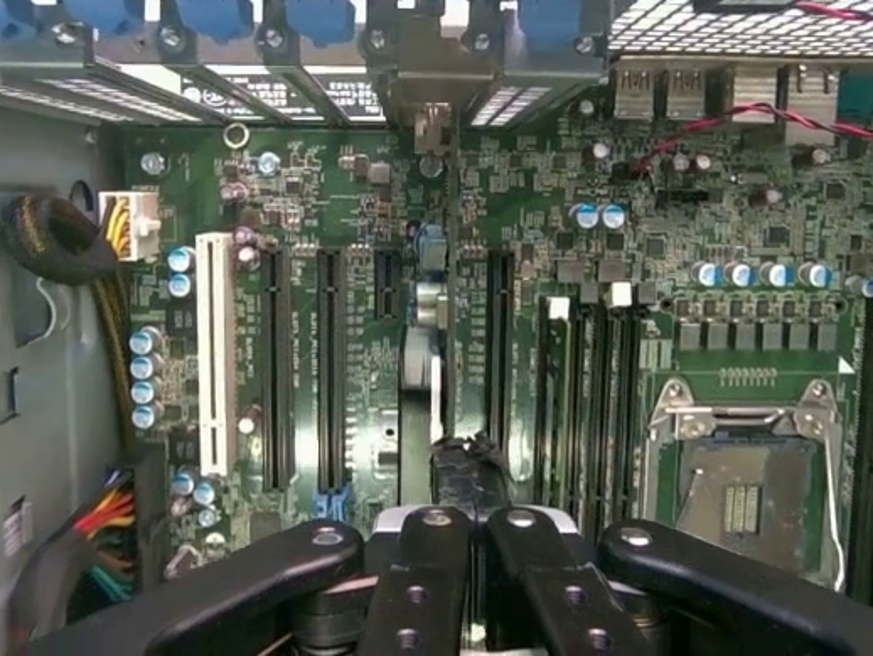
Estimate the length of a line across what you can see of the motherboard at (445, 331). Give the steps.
Actual size ≈ 27.5 cm
Opposite edges: (135, 325), (870, 340)
Size in pixels = √((870 − 135)² + (340 − 325)²) = 735 px
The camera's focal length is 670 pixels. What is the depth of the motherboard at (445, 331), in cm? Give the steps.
Depth = focal length × actual size / size in pixels = 670 × 27.5 / 735 = 25.1 cm
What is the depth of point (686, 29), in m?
0.174
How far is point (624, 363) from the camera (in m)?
0.246
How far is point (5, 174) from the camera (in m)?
0.182
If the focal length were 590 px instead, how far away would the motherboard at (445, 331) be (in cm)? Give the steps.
Depth = focal length × actual size / size in pixels = 590 × 27.5 / 735 = 22.1 cm
